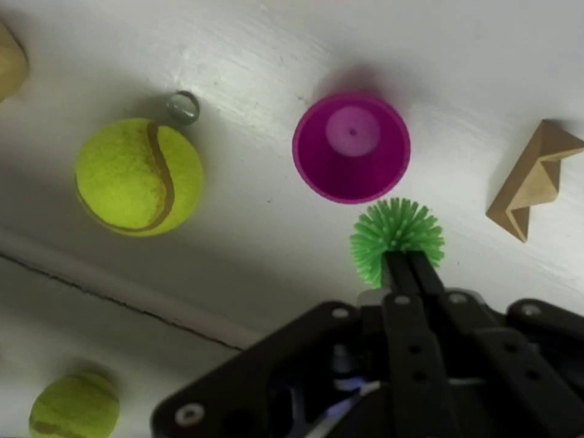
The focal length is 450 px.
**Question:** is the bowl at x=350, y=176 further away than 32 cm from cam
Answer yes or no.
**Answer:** No

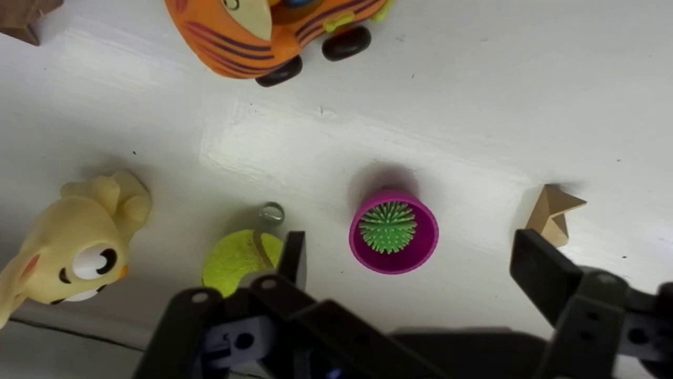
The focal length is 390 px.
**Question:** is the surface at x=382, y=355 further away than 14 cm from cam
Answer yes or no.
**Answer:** No

